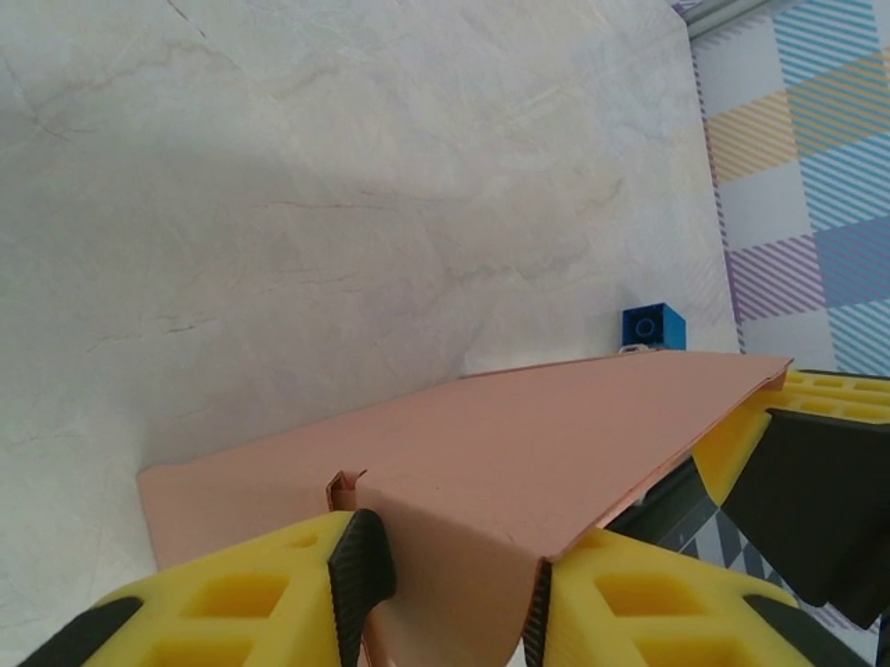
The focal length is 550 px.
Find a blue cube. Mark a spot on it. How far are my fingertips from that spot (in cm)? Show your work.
Where the fingertips would meet: pixel (441, 541), depth ≈ 9.3 cm
Blue cube: pixel (654, 325), depth ≈ 38.8 cm
Forward = object depth - fingertip depth = 38.8 - 9.3 = 29.5 cm
Right of the fingertips ≈ 15.4 cm
Down from the fingertips ≈ -4.2 cm
Distance = √(forward² + right² + down²) = √(29.5² + 15.4² + (-4.2)²) = 33.5 cm
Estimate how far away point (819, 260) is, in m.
0.610
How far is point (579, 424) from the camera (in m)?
0.124
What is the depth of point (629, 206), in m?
0.444
